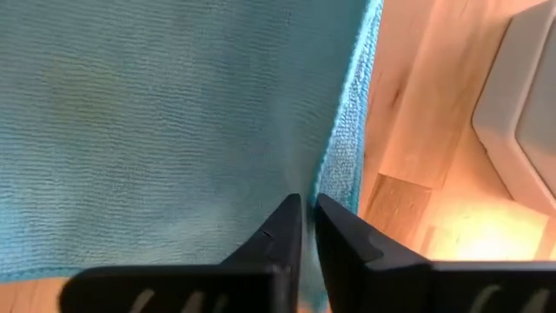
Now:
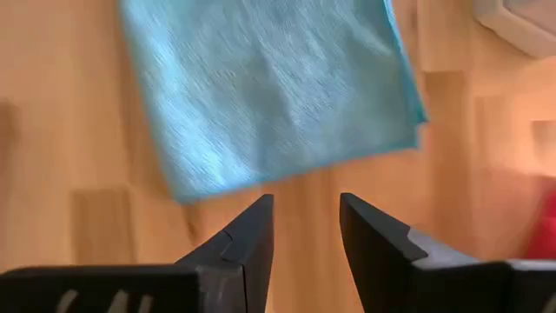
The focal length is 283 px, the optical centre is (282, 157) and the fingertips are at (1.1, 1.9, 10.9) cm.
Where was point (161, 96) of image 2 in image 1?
out of view
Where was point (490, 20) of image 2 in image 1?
[489, 139]
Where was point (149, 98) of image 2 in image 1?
out of view
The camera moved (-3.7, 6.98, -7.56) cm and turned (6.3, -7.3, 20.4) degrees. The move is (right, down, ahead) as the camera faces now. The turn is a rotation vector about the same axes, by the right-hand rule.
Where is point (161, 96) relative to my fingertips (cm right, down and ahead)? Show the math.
In image 1: out of view, so can't triangulate
Depth by eye ≈ 19.0 cm
Right of the camera = (x − centre x) × depth ÷ focal length = (161 − 282) × 19.0 ÷ 283 = -8.1 cm
Down from the camera = (y − centre y) × depth ÷ focal length = (96 − 157) × 19.0 ÷ 283 = -4.1 cm
Offset = (right, down, depth) − fingertips = (-8.1, -4.1, 19.0) − (1.1, 1.9, 10.9) = (-9.2, -6.0, 8.1) cm
Would closing now pinch that exact spot? no
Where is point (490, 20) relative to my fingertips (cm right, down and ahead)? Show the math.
In image 1: (489, 139)
Lens distortion: small
With the camera's turn undone = (489, 139) rotated by (-6.3, 7.3, -20.4) degrees = (529, 85)
Shift in y = 85 − 20 = 65 px
Pixels from centre = 85 − 157 = -72 px
Depth = (focal length × move down − pixels from centre × move ahead) ÷ shift = (283 × 6.98 − (-72) × (-7.56)) ÷ 65 = (1975.34 − 544.32) ÷ 65 = 1431.02 ÷ 65 = 22.0 cm
Right of the camera ≈ 16.4 cm
Down from the camera ≈ -10.8 cm
Offset = (right, down, depth) − fingertips = (16.4, -10.8, 22.0) − (1.1, 1.9, 10.9) = (15.3, -12.7, 11.1) cm
Would closing now pinch that exact spot? no
